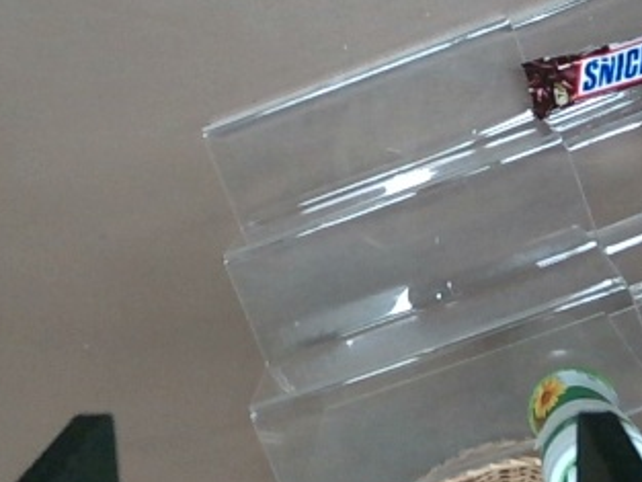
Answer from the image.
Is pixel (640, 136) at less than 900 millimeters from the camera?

Yes

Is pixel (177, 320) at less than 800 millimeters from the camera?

Yes

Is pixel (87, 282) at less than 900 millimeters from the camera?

Yes

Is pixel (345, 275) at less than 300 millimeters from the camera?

No

